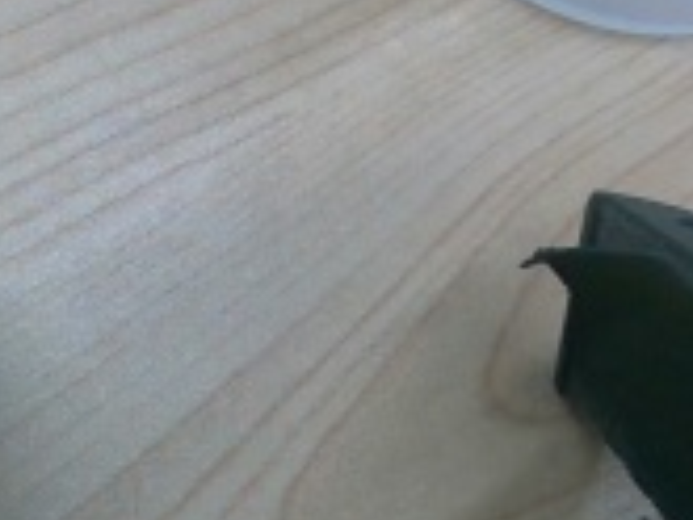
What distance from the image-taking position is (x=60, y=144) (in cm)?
11.3

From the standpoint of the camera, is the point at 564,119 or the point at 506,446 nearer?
the point at 506,446

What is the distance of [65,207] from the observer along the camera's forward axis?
0.360ft

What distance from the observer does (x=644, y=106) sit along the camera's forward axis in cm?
13.2

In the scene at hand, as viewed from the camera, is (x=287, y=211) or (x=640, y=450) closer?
(x=640, y=450)

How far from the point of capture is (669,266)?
0.088 m

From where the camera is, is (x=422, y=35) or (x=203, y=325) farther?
(x=422, y=35)

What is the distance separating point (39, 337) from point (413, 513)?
0.153 ft

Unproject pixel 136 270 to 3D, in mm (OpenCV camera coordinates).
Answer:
(-26, 1, 108)

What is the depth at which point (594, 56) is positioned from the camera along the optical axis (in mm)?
134

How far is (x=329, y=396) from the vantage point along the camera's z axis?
10.6 centimetres

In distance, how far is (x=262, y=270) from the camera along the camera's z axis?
11.1 centimetres

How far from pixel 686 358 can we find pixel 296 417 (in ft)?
0.132

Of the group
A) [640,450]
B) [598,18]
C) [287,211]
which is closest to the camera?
[640,450]

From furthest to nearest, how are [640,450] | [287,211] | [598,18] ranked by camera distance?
[598,18]
[287,211]
[640,450]

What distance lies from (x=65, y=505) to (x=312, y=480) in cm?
2.7

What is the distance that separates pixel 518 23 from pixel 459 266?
0.040 meters

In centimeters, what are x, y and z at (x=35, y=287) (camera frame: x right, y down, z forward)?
(-3.7, 0.3, 10.5)

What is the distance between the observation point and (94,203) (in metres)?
0.111

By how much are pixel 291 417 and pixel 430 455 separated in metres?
0.016

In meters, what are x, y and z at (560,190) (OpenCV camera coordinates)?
(0.027, -0.009, 0.124)

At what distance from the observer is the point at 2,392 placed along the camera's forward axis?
0.099 metres
